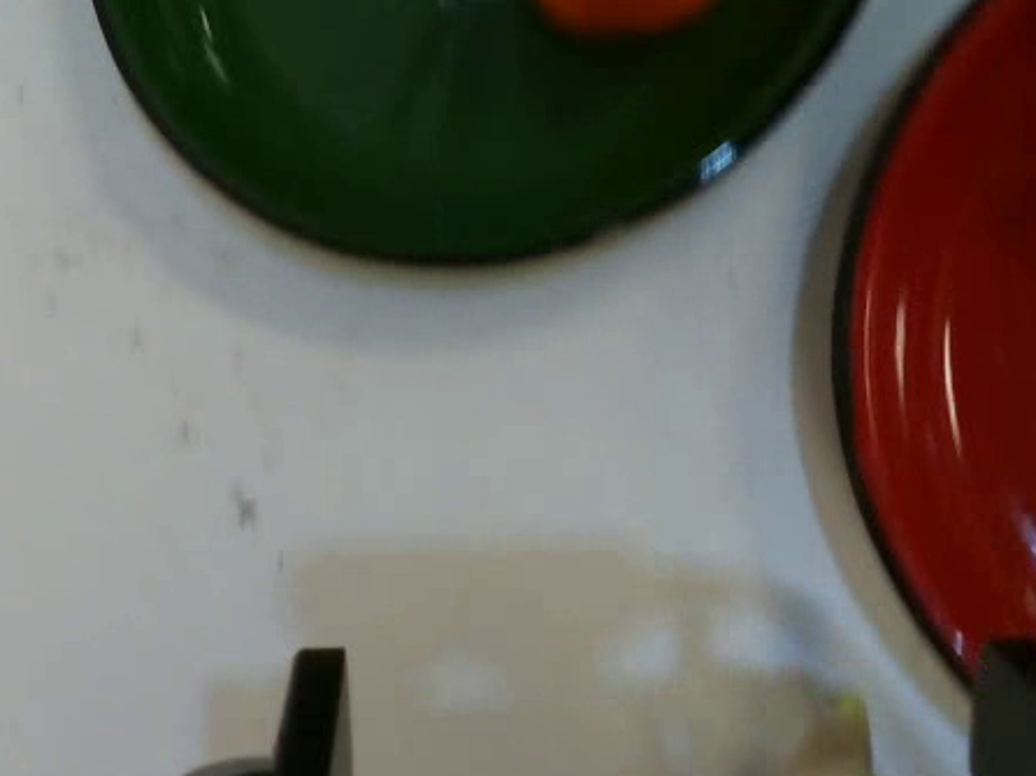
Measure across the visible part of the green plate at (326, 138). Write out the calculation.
True span: about 18.6 cm
Opposite edges: (121, 73), (814, 73)
Span in pixels = 814 - 121 = 693 px
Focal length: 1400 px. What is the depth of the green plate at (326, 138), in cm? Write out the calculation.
Distance = focal length * true span / span in pixels = 1400 * 18.6 / 693 = 37.6 cm
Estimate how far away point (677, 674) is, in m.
0.377
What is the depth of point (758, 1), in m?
0.377
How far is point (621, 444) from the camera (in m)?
0.386
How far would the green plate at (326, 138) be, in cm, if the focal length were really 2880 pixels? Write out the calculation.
Distance = focal length * true span / span in pixels = 2880 * 18.6 / 693 = 77.3 cm
